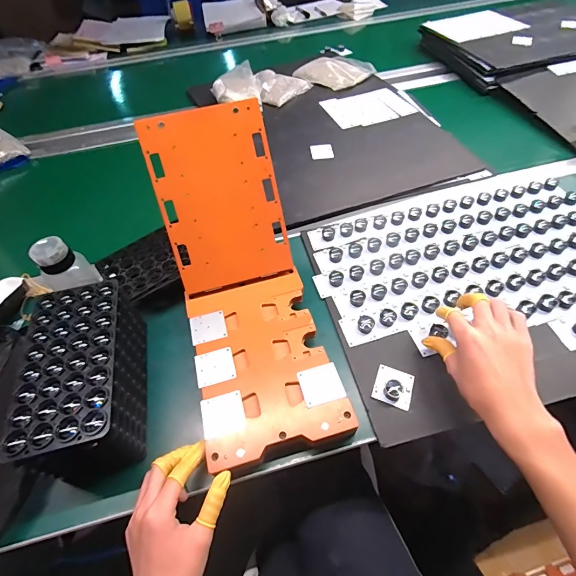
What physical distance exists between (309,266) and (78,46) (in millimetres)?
1156

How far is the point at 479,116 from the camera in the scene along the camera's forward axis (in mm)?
817

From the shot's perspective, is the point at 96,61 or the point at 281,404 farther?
the point at 96,61

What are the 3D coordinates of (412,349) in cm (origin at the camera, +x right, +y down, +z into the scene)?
(16.8, 8.3, 46.0)

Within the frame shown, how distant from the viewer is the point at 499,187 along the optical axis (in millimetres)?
632

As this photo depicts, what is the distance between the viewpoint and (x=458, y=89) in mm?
866

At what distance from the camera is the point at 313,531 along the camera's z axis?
47.4cm

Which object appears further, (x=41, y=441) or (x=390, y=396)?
(x=390, y=396)

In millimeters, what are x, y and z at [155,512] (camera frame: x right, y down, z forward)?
(-125, 212, 321)

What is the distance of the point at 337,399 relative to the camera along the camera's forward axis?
0.396 metres

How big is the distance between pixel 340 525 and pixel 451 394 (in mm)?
231

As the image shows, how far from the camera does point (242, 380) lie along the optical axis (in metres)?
0.416

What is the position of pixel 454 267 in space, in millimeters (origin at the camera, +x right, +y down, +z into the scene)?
(254, -32, 524)

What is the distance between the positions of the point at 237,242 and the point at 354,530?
42.1 cm

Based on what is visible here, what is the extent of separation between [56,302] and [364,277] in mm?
422

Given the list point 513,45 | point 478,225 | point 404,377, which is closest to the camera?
point 404,377

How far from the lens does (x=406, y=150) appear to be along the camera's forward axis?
741 millimetres

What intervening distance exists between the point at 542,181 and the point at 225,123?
582 millimetres

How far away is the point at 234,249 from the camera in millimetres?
480

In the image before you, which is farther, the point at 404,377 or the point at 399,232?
the point at 399,232

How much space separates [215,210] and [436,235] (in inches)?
14.53

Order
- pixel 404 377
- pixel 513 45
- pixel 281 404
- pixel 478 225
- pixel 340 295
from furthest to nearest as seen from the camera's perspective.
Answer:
pixel 513 45 → pixel 478 225 → pixel 340 295 → pixel 404 377 → pixel 281 404

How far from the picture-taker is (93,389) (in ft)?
1.123
